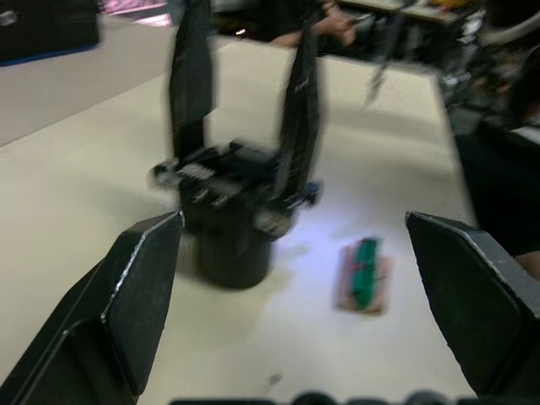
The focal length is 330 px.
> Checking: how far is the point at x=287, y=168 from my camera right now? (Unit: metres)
0.141 m
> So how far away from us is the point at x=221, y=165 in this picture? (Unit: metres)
0.172 m
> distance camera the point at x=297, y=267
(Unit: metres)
0.204 m
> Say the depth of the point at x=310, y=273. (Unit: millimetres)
200 mm
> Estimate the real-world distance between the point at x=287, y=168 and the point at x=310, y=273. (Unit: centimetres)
8.5 cm
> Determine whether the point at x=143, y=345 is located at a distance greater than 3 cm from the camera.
yep
